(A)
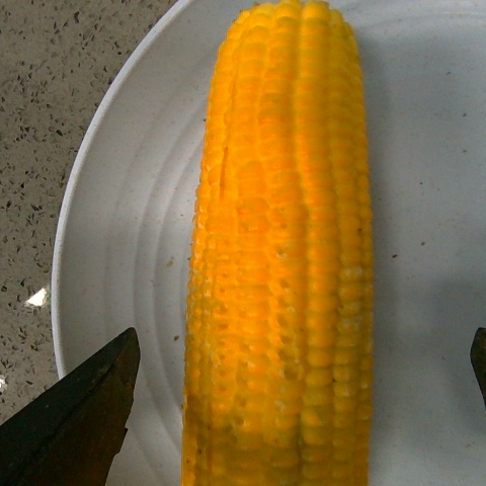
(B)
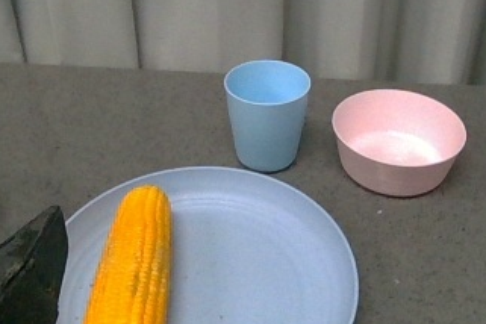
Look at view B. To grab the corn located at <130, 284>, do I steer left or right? Left.
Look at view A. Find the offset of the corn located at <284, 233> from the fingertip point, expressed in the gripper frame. 0.1in to the left, then 1.2in up, then 0.0in back.
